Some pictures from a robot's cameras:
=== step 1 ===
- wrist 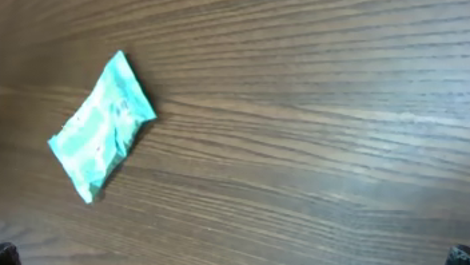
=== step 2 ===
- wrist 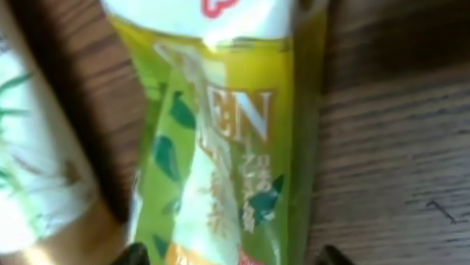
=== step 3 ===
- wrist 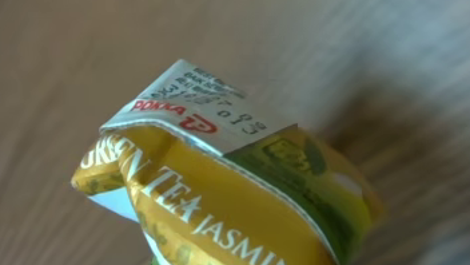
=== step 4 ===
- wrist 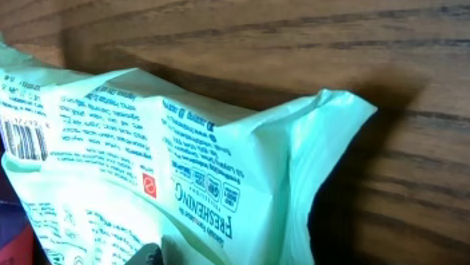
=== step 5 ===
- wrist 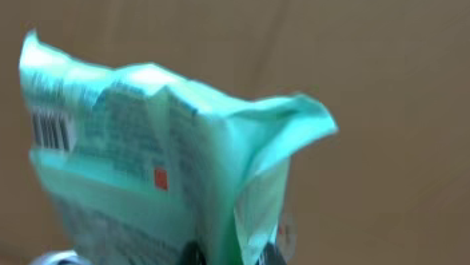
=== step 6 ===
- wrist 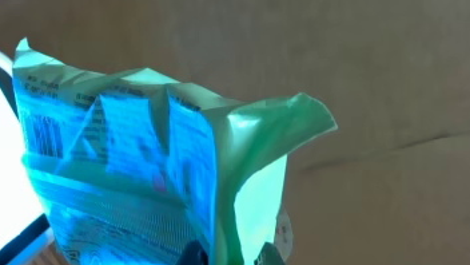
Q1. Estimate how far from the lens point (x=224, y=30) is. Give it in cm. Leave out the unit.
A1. 23.2

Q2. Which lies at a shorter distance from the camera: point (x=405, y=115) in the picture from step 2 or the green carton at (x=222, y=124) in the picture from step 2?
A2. green carton at (x=222, y=124) in the picture from step 2

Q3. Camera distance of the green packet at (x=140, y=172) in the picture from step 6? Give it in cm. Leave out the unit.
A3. 10.3

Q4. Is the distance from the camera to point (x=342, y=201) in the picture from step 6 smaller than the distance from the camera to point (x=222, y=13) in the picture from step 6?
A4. No.

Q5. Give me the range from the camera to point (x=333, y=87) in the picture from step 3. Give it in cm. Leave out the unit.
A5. 17.4

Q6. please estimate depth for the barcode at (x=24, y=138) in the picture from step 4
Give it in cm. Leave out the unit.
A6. 13.2

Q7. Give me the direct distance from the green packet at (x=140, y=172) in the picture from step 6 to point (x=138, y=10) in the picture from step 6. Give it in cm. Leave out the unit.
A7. 15.5

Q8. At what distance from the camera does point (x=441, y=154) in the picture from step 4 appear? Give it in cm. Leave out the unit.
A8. 7.5

